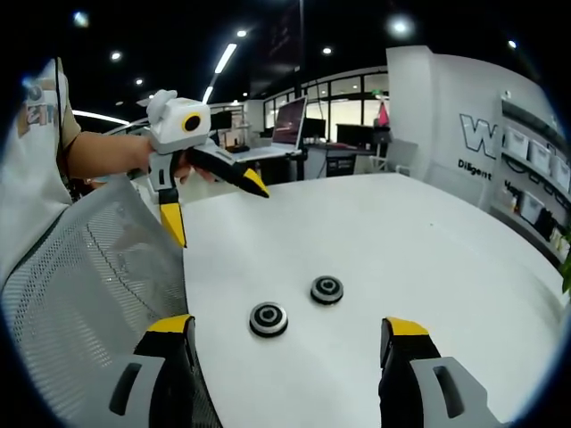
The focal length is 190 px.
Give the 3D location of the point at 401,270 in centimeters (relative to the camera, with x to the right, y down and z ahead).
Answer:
(19.5, 7.6, 27.7)

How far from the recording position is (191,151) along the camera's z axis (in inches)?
8.71

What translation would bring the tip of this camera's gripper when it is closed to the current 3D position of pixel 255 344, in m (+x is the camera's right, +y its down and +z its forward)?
(-0.039, 0.068, 0.052)

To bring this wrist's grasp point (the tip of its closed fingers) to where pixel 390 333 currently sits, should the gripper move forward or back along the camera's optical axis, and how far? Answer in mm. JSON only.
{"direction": "back", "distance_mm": 41}

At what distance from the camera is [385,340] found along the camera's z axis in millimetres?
86

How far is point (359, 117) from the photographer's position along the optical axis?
2.98 metres

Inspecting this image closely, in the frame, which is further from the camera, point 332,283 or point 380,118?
point 380,118

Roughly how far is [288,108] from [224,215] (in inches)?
24.51

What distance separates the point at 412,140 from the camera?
1.78m

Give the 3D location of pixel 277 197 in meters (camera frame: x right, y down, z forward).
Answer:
(-0.030, -0.089, 0.574)

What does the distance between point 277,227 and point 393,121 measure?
247.9cm

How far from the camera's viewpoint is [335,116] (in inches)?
135.92

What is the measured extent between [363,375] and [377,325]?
0.07m

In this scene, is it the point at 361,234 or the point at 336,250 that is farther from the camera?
the point at 361,234

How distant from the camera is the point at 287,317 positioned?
8.32 inches

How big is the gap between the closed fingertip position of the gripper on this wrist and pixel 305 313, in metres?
0.10

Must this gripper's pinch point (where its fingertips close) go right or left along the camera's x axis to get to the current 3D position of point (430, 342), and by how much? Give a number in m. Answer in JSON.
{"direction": "right", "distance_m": 0.069}

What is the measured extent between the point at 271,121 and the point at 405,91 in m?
3.89

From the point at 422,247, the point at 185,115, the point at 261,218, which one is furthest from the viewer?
the point at 261,218

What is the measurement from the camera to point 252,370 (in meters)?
0.15

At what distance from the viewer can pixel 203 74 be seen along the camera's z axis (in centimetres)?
261.1

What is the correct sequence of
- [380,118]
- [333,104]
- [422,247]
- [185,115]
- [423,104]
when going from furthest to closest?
[333,104], [380,118], [423,104], [422,247], [185,115]

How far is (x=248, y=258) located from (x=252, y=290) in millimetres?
75

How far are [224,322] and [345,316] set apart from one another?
15.0 centimetres

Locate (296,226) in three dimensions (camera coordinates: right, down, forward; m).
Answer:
(0.020, 0.001, 0.411)

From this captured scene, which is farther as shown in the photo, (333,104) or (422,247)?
(333,104)

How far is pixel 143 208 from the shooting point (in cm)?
26.7
